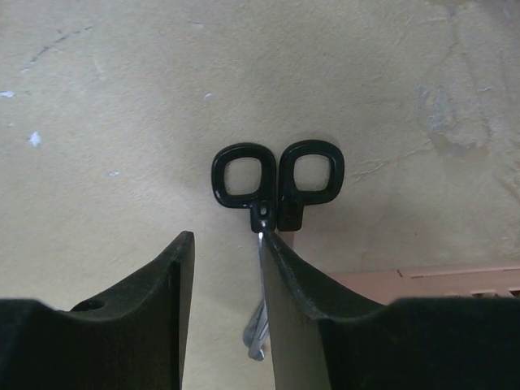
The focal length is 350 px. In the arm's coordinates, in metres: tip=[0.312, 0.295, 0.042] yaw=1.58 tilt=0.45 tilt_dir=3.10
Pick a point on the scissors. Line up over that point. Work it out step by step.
Scissors: pixel (276, 202)
Going straight down, the gripper lands at: (226, 206)
Error right in the image: about 0.025 m
Error up in the image: about 0.000 m
Image right, in the arm's axes = (cos(yaw), sin(yaw)) = (cos(1.58), sin(1.58)) = (-0.009, 1.000)
Image up, in the arm's axes = (-sin(yaw), cos(yaw)) = (-1.000, -0.009)
Move = error right * image right + error up * image up = 0.025 * (-0.009, 1.000) + 0.000 * (-1.000, -0.009) = (0.000, 0.025) m
New position = tip + move = (0.312, 0.295) + (0.000, 0.025) = (0.312, 0.320) m
Length of the move = sqrt(0.000^2 + 0.025^2) = 0.025 m
Lined up before the move (within 0.02 m)? 0.025 >= 0.02, so no
